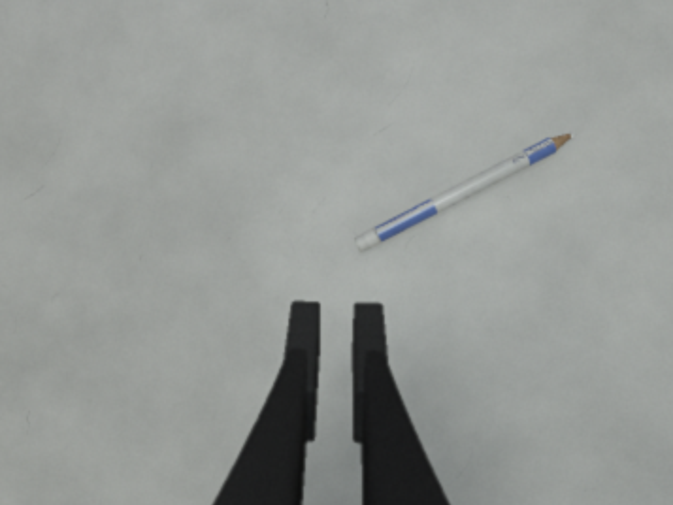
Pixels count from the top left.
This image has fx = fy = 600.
Operator: Roughly how far is the point at column 440, row 185 from the pen near column 460, row 191 in the actual scene, in cm?
Robot: 1.5cm
Operator: I'd like the distance from the camera to the pen near column 460, row 191.
Options: 9.0cm | 17.0cm | 32.1cm | 60.4cm
Robot: 32.1cm
Operator: At what distance from the camera does the point at column 76, row 183 appear?
Options: 35.7cm | 17.3cm
Robot: 35.7cm
Operator: Estimate the distance from the camera to the point at column 513, row 49.
Options: 18.6cm | 33.3cm | 59.6cm
Robot: 33.3cm
Operator: Can you tell how far the point at column 581, row 66 is from the camera?
Options: 32.8cm | 18.0cm
Robot: 32.8cm
Operator: From where this photo was taken, how far away is the point at column 345, row 349?
Options: 23.0cm | 11.1cm | 16.0cm | 32.9cm
Robot: 32.9cm
